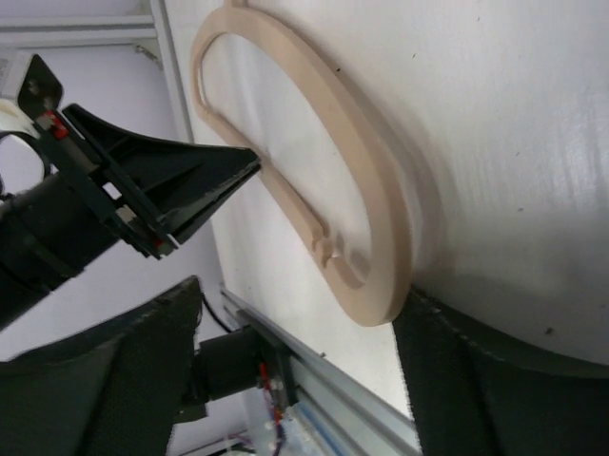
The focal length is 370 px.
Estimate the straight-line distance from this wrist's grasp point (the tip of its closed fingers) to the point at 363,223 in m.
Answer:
0.039

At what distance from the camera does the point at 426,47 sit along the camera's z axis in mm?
108

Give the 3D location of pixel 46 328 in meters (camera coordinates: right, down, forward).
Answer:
(-0.416, 0.156, 0.593)

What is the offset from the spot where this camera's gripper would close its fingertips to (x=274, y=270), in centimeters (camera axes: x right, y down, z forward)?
(-2.2, 1.3, 17.1)

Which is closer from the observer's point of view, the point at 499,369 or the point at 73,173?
the point at 499,369

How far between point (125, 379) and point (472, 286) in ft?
0.313

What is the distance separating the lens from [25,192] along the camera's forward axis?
22.1 centimetres

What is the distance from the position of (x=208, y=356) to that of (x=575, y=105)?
369 millimetres

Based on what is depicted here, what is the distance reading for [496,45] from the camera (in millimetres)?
87

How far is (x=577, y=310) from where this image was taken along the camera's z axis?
0.269 ft

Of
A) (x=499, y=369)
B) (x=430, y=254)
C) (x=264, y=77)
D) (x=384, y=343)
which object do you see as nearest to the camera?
(x=499, y=369)

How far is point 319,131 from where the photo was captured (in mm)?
183

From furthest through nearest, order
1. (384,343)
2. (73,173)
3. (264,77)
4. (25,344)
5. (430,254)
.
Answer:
(25,344) > (264,77) > (73,173) > (384,343) > (430,254)

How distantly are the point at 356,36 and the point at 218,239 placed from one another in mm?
504

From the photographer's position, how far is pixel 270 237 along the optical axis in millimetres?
308

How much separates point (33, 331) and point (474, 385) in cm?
70.2

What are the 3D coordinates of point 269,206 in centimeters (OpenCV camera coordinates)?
(-2.7, -1.9, 29.3)

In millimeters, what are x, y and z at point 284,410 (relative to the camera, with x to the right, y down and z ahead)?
(-19, 171, 353)

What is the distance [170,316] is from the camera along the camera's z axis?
11.1cm

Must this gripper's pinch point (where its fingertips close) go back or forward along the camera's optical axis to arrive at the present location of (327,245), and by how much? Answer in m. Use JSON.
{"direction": "forward", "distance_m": 0.044}

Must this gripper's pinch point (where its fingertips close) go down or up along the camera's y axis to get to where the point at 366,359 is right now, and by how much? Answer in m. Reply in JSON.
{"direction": "down", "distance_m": 0.045}

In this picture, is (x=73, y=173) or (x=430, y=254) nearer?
(x=430, y=254)

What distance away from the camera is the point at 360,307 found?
15.1 centimetres

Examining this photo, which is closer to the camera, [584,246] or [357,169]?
[584,246]

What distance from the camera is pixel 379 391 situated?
0.181 m

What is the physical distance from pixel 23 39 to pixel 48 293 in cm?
52.6

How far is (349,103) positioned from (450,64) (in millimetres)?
41
